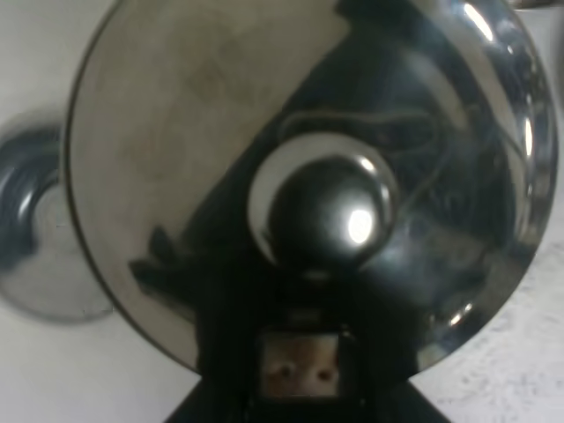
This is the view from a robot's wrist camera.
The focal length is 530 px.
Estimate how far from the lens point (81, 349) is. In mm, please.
Its depth is about 271mm.

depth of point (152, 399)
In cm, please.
Roughly 27.4cm from the viewpoint.

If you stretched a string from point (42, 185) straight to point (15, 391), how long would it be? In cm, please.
About 10.9cm, straight-line.

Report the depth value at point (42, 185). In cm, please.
Looks like 26.1cm.

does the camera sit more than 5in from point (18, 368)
Yep

